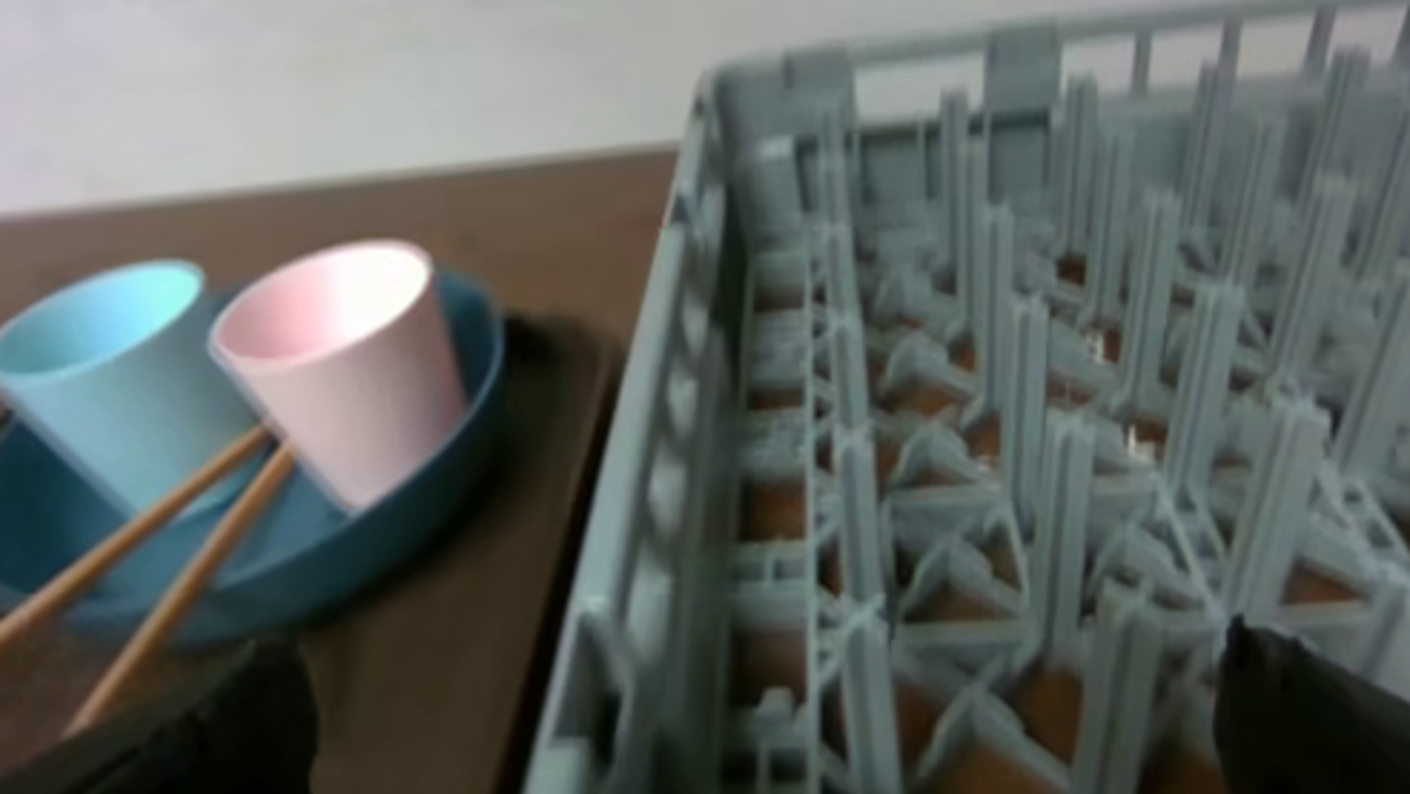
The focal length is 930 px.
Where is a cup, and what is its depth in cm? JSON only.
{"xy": [368, 359], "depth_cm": 30.6}
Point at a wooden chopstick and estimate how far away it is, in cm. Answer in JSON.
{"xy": [55, 594], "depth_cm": 27.4}
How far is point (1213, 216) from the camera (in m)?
0.42
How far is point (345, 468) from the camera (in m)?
0.32
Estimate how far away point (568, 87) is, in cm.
59.8
